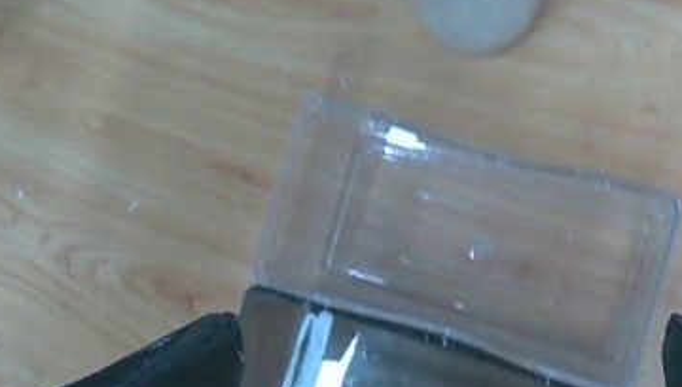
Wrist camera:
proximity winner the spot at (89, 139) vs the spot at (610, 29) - the spot at (610, 29)
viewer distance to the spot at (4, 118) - 46.6 centimetres
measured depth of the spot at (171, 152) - 43.6 centimetres
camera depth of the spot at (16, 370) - 45.2 centimetres
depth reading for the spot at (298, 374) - 40.4 centimetres
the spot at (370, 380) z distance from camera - 39.3 centimetres
